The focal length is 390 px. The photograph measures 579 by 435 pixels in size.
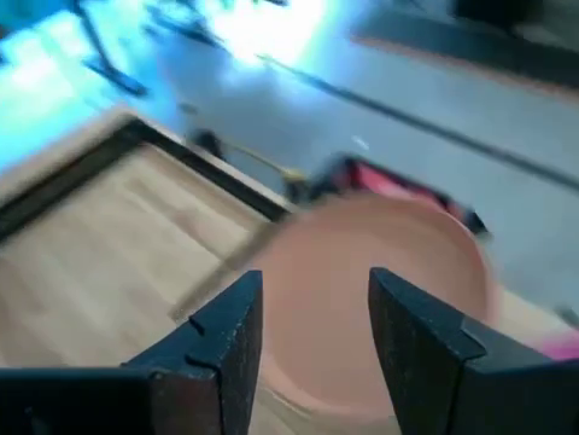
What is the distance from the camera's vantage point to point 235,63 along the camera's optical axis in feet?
8.212

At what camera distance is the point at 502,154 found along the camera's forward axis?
5.840 feet

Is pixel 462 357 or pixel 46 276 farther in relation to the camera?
pixel 46 276

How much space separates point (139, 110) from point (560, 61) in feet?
7.666

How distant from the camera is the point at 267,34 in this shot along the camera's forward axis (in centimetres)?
269.6

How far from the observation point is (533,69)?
212.5 cm

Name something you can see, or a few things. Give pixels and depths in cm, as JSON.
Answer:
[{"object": "peach plate", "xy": [333, 290], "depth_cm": 32.1}]

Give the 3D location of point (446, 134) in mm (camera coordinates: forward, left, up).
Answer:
(1895, -755, 397)

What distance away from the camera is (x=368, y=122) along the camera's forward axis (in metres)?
2.000

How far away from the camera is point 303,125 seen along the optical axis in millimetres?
2038

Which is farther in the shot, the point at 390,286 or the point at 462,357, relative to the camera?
the point at 390,286

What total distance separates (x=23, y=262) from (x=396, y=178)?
96.2 cm

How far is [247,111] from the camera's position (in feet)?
7.086

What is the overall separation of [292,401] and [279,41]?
268.8 cm

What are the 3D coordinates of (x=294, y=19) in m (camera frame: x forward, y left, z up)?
(2.778, -0.037, 1.404)

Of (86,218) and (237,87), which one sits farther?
(237,87)

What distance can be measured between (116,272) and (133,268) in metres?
0.025

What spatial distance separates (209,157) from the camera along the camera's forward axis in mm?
677
